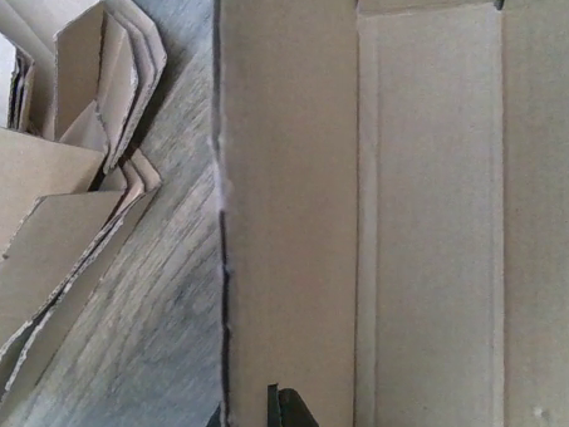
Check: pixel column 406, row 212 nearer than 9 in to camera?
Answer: yes
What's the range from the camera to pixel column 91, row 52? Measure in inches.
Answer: 10.4 in
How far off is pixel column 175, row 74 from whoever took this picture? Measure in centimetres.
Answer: 27.1 cm
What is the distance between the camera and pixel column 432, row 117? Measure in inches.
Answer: 7.2 in
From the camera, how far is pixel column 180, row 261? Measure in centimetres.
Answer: 25.2 cm
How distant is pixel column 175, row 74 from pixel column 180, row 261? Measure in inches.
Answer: 4.0 in
